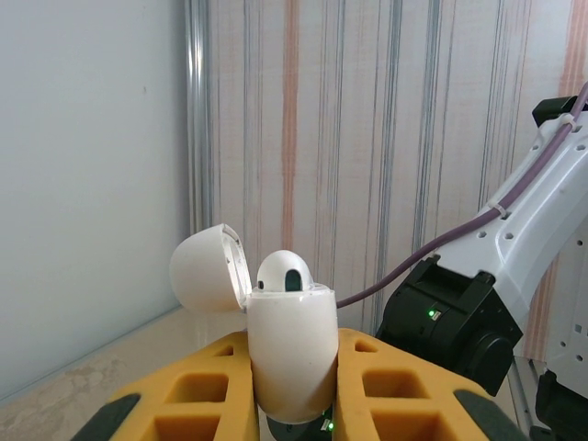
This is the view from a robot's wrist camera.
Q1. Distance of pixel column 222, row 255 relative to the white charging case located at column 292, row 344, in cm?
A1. Roughly 3.3cm.

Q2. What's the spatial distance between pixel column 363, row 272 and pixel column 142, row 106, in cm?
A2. Around 63.5cm, point to point.

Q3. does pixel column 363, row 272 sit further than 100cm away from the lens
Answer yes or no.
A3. No.

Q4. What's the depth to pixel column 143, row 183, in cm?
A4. It's about 85.9cm away.

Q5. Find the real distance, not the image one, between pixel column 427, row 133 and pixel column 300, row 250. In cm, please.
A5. Estimated: 37.9cm.

